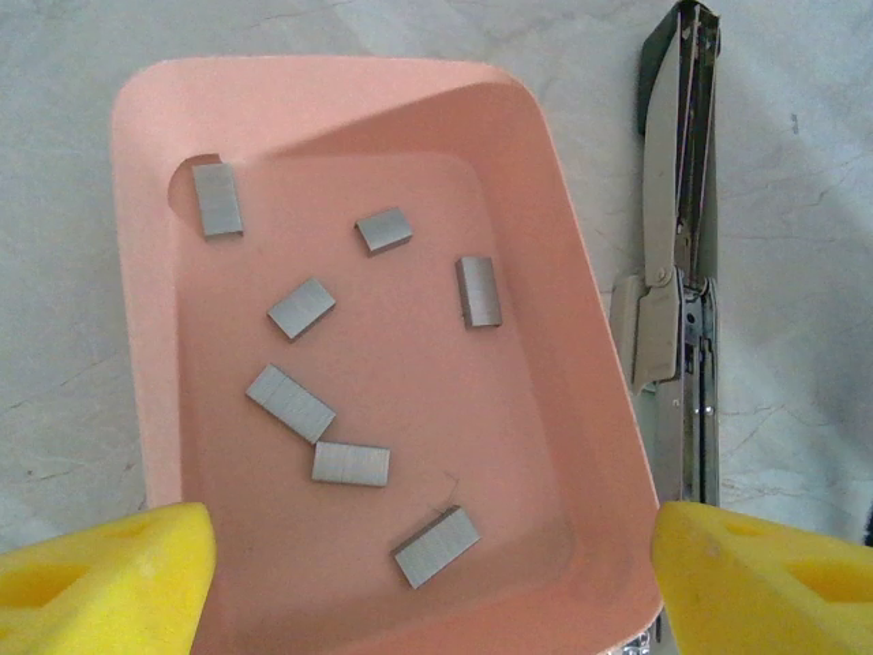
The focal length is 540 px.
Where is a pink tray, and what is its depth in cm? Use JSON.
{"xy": [505, 422], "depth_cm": 19.4}
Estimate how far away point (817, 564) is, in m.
0.07
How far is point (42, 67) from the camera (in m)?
0.18
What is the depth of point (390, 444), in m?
0.18
